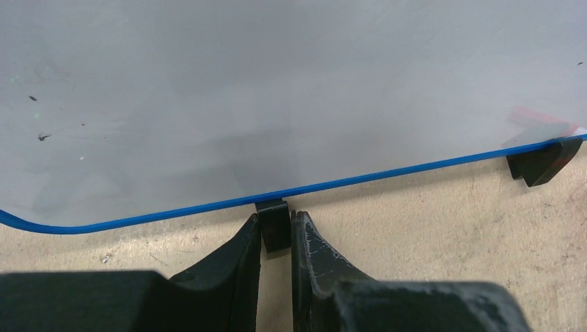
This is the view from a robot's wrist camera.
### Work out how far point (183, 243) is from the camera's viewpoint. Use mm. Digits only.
149

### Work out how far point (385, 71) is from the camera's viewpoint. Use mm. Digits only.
108

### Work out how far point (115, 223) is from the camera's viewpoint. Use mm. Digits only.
141

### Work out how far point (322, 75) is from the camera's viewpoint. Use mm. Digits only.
104

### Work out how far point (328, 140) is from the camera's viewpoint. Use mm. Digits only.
128

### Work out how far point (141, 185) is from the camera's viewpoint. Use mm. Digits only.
129

